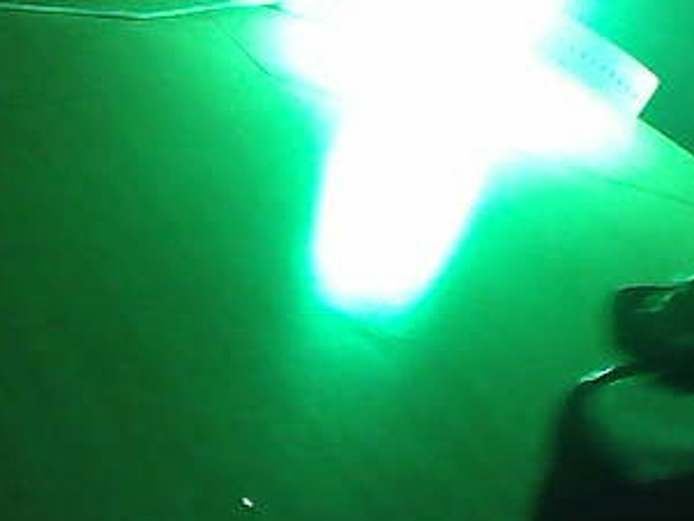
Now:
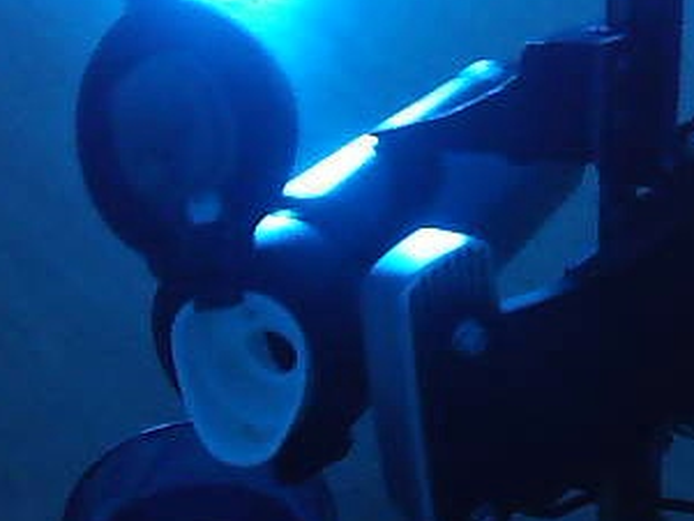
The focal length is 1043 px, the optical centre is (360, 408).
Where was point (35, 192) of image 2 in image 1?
[189, 467]
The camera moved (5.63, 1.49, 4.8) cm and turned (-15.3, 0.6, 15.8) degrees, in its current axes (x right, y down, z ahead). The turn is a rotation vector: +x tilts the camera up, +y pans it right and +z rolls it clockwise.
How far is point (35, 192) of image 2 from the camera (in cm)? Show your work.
Match in image 1: (189, 467)
Lens distortion: small
Corrected for the turn = (189, 467) rotated by (15.3, -0.6, -15.8) degrees = (159, 236)
Parallax in x = 159 - 35 = 124 px
Pixels from centre = 159 - 360 = -201 px
Depth = (focal length × move right - pixels from centre × move ahead) / parallax = (1043 × 5.63 - (-201) × 4.8) / 124 = (5872.09 - (-964.8)) / 124 = 6836.89 / 124 = 55.1 cm
